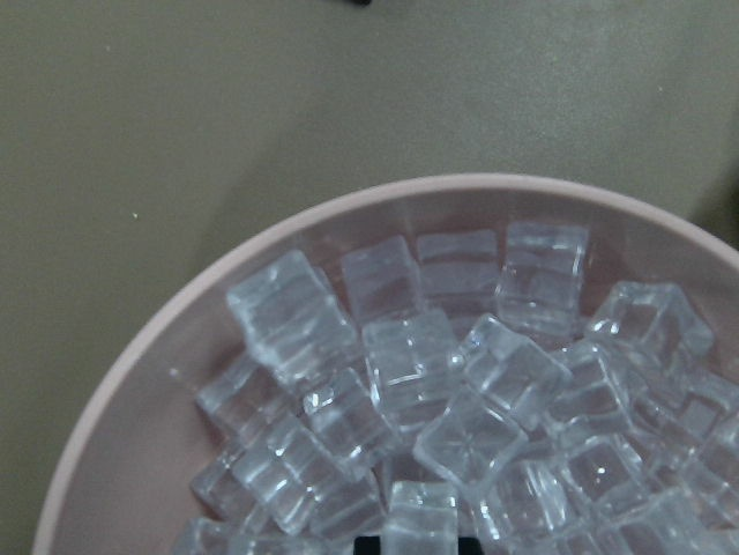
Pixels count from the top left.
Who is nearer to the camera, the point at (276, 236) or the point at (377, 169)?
point at (276, 236)

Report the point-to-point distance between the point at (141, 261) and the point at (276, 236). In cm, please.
12

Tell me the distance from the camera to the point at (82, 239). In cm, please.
21

